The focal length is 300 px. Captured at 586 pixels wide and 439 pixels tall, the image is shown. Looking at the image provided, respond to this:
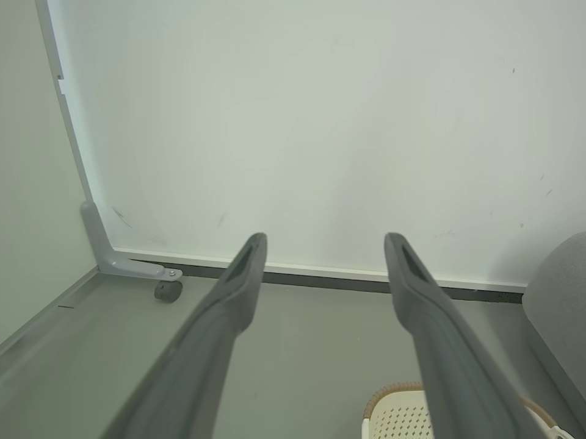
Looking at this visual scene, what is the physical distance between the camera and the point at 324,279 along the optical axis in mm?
824

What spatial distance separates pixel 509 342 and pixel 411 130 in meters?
0.587

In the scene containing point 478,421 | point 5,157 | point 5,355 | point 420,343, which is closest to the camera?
point 478,421

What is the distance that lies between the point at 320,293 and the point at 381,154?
0.411m

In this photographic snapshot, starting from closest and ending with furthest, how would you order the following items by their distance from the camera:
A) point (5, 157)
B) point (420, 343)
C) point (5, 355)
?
point (420, 343), point (5, 157), point (5, 355)

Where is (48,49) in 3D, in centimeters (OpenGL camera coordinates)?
(-45.5, 31.8, -57.6)

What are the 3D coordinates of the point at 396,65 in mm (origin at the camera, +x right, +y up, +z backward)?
(206, 307, -571)

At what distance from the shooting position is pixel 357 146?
2.130 ft

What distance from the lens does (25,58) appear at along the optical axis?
537mm

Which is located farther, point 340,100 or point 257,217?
point 257,217

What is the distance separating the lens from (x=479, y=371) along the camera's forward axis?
0.069 meters

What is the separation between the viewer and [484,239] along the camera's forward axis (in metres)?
0.710

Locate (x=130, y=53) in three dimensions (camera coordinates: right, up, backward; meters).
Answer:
(-0.325, 0.333, -0.622)

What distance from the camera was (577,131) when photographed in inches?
22.40

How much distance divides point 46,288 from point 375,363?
2.364 feet

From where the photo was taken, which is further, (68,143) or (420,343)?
(68,143)

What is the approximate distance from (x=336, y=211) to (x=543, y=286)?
494 mm

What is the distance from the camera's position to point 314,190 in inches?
27.86

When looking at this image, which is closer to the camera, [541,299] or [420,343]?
[420,343]

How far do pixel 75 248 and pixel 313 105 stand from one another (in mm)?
618

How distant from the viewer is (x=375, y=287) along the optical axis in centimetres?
81.3

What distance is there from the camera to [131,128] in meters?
0.690

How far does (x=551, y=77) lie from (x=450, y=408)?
2.474ft
